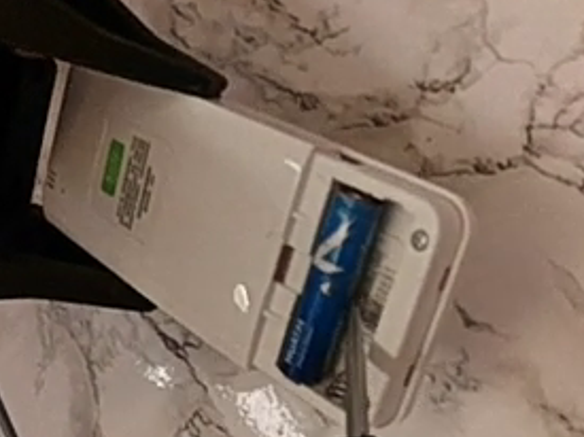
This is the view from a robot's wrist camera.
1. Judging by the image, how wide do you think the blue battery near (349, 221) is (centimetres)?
1.0 centimetres
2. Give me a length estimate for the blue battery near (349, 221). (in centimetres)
4.2 centimetres
